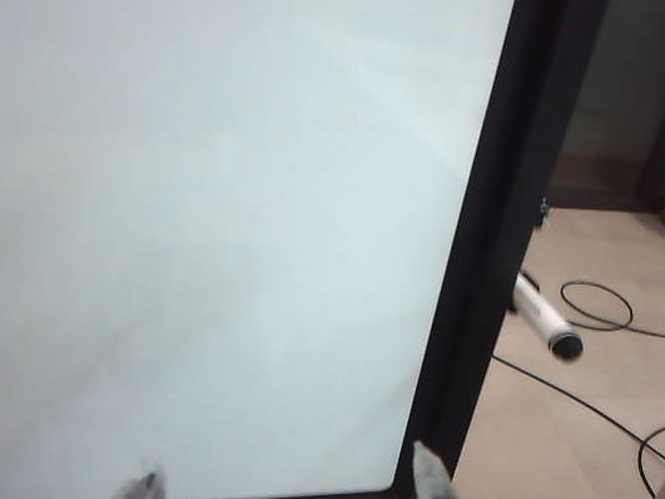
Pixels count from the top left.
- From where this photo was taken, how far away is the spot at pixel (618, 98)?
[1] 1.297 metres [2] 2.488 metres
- [2]
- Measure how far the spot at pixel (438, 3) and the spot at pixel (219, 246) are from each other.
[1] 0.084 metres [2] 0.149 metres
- [2]
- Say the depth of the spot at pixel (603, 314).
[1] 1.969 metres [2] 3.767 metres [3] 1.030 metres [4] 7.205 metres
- [1]
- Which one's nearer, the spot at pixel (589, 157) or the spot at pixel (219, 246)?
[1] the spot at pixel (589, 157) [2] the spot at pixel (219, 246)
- [2]
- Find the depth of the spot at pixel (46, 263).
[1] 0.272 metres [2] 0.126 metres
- [1]
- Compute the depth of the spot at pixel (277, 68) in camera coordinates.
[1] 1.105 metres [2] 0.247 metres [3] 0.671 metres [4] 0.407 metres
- [2]
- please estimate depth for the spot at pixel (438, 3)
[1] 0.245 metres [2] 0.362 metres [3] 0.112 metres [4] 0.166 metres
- [1]
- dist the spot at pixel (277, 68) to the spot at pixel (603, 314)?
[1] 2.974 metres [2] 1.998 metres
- [2]
